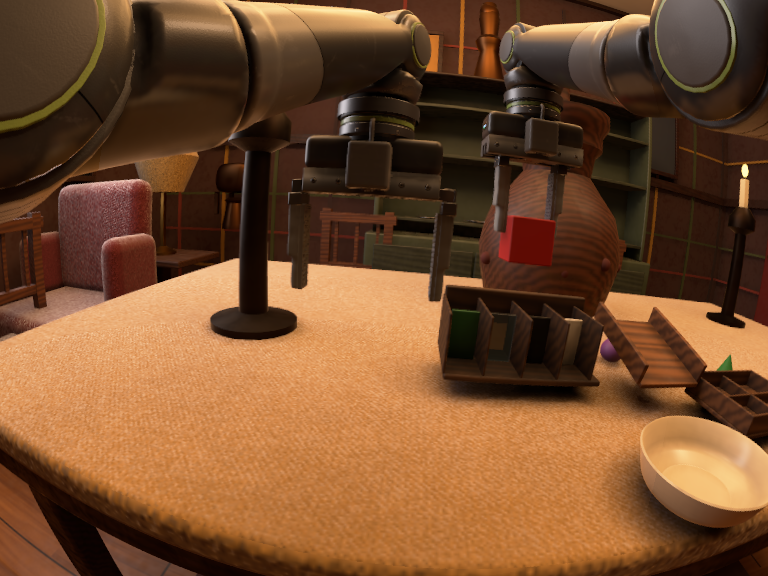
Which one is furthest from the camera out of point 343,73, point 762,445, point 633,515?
point 762,445

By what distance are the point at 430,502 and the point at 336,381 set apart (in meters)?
0.257

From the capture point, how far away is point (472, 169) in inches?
89.86

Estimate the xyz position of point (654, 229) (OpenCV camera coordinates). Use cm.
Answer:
(226.3, -48.9, 254.3)

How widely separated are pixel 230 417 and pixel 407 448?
20.7 cm

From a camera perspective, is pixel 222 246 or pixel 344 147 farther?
pixel 222 246

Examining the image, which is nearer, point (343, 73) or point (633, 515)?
point (343, 73)

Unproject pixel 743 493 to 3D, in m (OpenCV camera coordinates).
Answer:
(0.382, 0.218, 0.221)

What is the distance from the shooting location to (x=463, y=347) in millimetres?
539

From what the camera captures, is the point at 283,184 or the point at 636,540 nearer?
the point at 636,540

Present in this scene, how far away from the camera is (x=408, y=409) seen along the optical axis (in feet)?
1.504

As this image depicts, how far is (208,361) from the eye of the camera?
21.03 inches

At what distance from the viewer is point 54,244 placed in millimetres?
1438

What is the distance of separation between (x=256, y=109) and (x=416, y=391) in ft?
1.425

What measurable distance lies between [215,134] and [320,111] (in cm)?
279.8

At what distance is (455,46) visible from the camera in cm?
239.6

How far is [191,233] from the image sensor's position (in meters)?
2.883

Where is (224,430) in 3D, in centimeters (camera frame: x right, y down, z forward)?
(-17.7, 15.8, 36.9)

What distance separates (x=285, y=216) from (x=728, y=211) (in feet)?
13.032

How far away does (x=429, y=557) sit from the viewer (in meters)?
0.232

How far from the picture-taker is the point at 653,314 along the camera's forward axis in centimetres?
55.9

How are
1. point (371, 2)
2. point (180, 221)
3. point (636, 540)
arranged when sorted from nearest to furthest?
point (636, 540) → point (371, 2) → point (180, 221)

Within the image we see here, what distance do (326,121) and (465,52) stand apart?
1.195 meters
